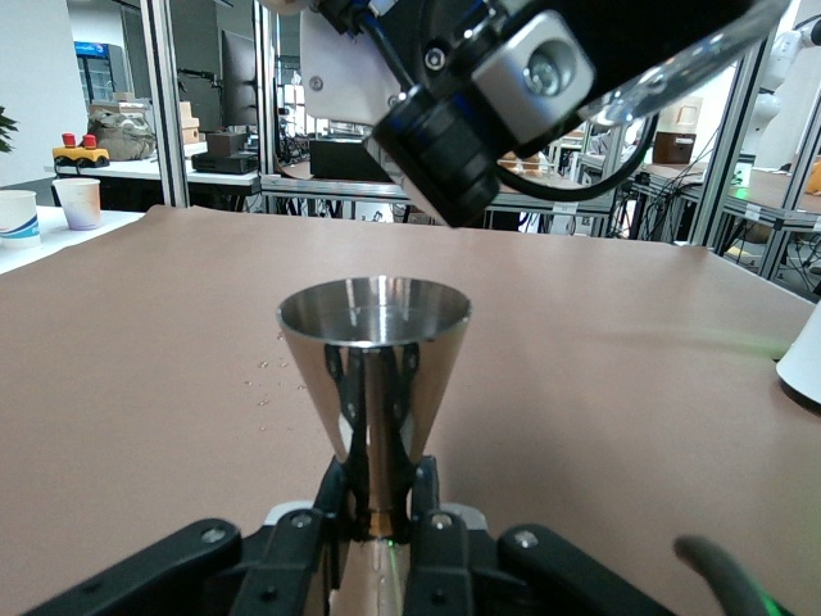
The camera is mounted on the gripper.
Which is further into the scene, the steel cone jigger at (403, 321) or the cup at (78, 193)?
The cup
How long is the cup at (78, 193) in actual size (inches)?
3.7in
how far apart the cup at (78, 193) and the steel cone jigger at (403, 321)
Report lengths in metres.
1.025m
